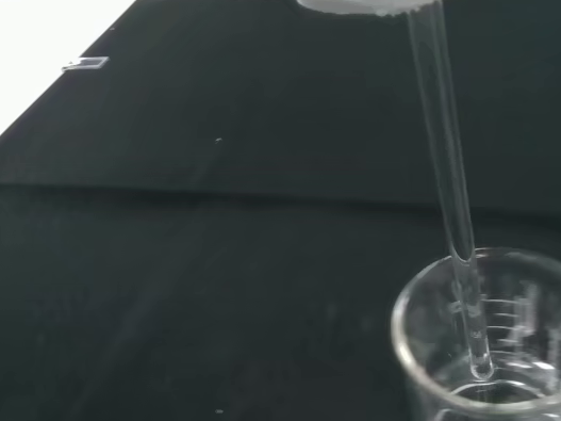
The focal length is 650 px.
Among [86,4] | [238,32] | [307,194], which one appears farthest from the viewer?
[86,4]

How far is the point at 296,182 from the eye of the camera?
0.451m

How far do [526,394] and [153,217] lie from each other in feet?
0.922

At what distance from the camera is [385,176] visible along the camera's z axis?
433mm

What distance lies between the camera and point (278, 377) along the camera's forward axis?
338 mm

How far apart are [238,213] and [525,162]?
0.621 ft

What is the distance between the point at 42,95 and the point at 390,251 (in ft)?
1.375

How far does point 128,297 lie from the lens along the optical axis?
1.342 ft

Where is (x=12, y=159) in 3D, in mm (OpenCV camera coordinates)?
(-229, -44, 568)

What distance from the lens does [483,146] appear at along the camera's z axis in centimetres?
43.1

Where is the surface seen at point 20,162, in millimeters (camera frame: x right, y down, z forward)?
(-219, -41, 562)

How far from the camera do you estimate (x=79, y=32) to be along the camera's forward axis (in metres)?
2.605

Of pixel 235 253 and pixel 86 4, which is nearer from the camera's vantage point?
pixel 235 253

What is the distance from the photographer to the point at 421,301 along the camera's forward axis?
237 millimetres

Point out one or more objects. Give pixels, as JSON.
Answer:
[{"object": "beaker", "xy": [511, 368]}, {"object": "rod", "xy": [447, 187]}]

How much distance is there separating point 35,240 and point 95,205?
0.048 meters

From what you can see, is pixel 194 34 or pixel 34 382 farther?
pixel 194 34

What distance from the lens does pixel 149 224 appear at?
45.8 cm
